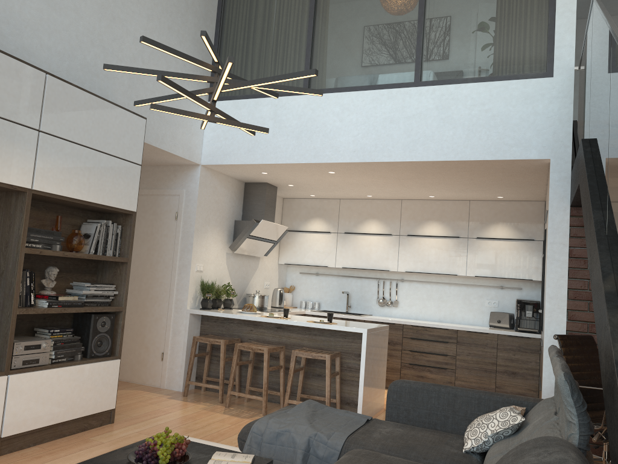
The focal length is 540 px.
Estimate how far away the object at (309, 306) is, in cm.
761.8
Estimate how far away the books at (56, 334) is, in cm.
392.8
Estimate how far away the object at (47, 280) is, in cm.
392.0
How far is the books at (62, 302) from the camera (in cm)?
386.6
